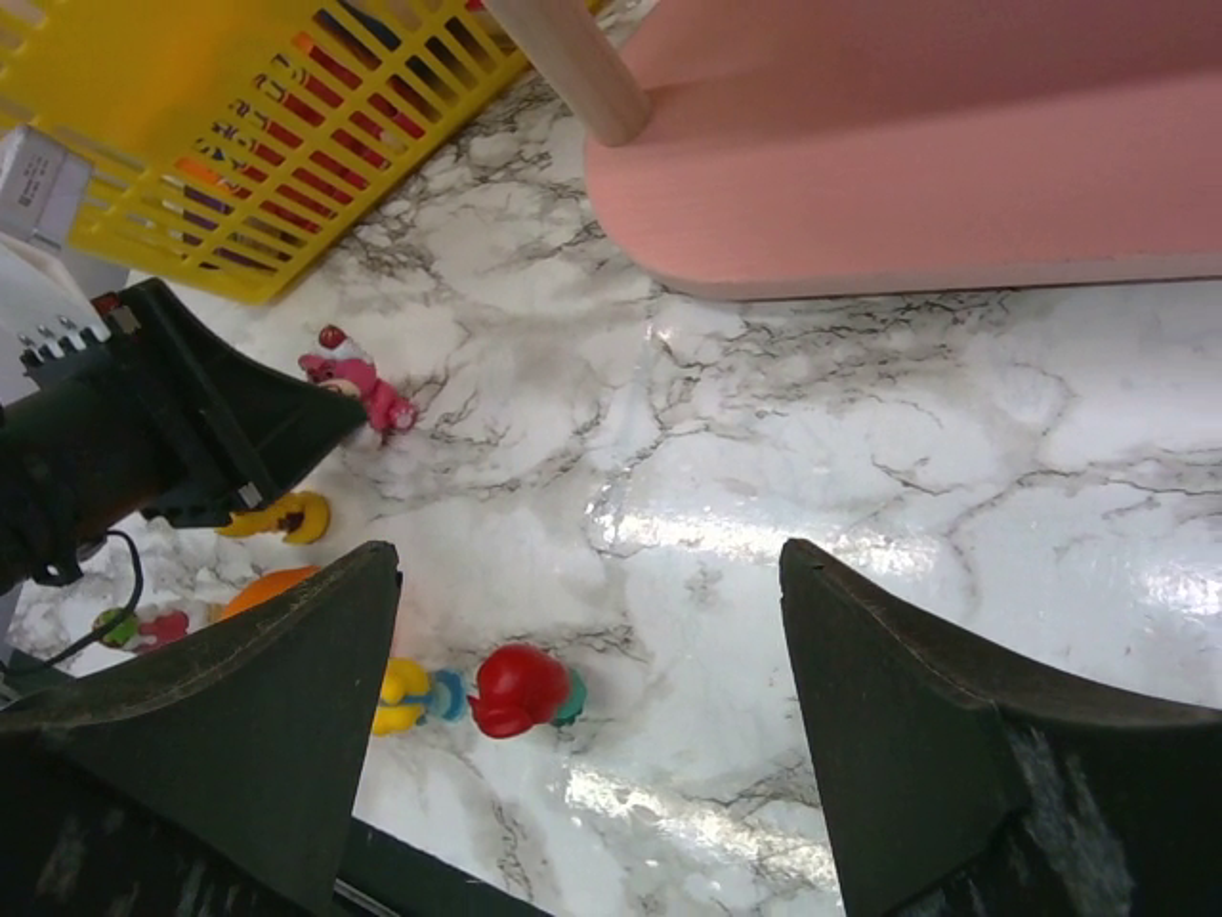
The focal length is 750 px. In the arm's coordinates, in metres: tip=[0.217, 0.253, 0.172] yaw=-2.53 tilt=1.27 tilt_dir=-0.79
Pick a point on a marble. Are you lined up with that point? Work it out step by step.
Marble: at (1003, 453)
Where the gripper would land if lowered straight down: (811, 642)
Offset right in the picture ~ 0.075 m
Offset up in the picture ~ 0.058 m
Picture right, in the arm's axes = (cos(yaw), sin(yaw)) = (cos(-2.53), sin(-2.53)) = (-0.819, -0.574)
Picture up, in the arm's axes = (-sin(yaw), cos(yaw)) = (0.574, -0.819)
Move = offset right * picture right + offset up * picture up = 0.075 * (-0.819, -0.574) + 0.058 * (0.574, -0.819) = (-0.028, -0.091) m
Goal = tip + move = (0.217, 0.253) + (-0.028, -0.091) = (0.189, 0.162) m
Distance to move = sqrt((-0.028)**2 + (-0.091)**2) = 0.095 m
Lined up (within 0.02 m)? 0.095 >= 0.02, so no
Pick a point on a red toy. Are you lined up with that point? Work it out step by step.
Red toy: at (527, 688)
Where the gripper would land if lowered straight down: (811, 642)
Offset right in the picture ~ -0.097 m
Offset up in the picture ~ -0.014 m
Picture right, in the arm's axes = (cos(yaw), sin(yaw)) = (cos(-2.53), sin(-2.53)) = (-0.819, -0.574)
Picture up, in the arm's axes = (-sin(yaw), cos(yaw)) = (0.574, -0.819)
Move = offset right * picture right + offset up * picture up = -0.097 * (-0.819, -0.574) + (-0.014) * (0.574, -0.819) = (0.071, 0.067) m
Goal = tip + move = (0.217, 0.253) + (0.071, 0.067) = (0.288, 0.320) m
Distance to move = sqrt(0.071**2 + 0.067**2) = 0.098 m
Lined up (within 0.02 m)? 0.098 >= 0.02, so no
